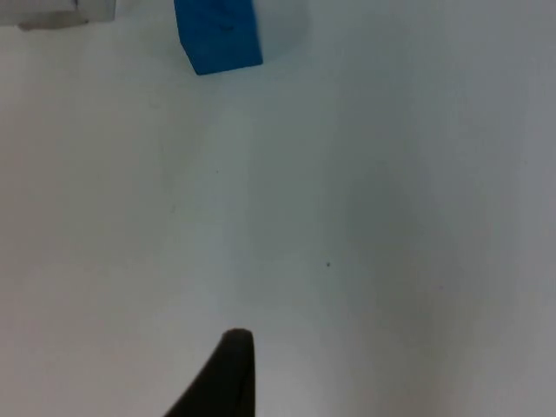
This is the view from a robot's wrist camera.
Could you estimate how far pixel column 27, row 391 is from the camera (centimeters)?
Around 34.9 cm.
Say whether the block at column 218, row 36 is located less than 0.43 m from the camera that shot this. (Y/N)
Y
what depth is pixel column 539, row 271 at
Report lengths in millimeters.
Estimated at 342 mm.
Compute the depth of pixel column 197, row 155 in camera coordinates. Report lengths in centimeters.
Maybe 37.4 cm.
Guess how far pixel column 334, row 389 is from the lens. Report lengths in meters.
Depth: 0.336 m.
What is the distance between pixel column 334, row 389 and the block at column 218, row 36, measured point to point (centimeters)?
23.7 cm
